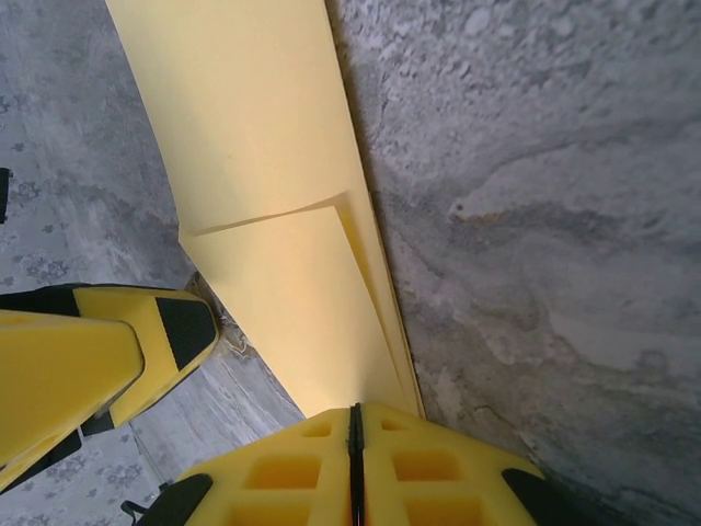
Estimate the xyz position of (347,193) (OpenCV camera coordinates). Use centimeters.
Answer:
(-0.1, -1.2, 7.6)

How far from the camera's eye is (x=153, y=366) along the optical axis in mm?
160

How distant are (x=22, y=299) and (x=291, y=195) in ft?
0.434

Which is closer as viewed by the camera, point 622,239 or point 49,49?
point 622,239

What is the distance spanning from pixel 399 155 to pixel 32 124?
55.8 centimetres

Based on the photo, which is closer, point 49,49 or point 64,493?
point 49,49

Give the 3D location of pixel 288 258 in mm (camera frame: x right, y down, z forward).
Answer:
(-14, -1, 95)

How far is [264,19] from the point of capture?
0.080 m

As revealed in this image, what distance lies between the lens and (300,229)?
8.9cm

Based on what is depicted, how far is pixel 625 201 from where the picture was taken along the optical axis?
0.044 meters

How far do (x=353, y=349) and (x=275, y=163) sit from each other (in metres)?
0.042

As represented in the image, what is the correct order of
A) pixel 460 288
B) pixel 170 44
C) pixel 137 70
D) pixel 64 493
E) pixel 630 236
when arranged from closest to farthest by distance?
pixel 630 236, pixel 460 288, pixel 170 44, pixel 137 70, pixel 64 493

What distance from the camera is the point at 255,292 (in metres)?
0.111

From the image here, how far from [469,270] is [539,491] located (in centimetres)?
3.1

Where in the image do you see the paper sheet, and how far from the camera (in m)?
(263, 164), 0.093 m

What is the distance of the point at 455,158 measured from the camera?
5.9 centimetres

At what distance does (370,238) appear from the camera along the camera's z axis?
0.076 meters

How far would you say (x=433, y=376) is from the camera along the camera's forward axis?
3.00 inches
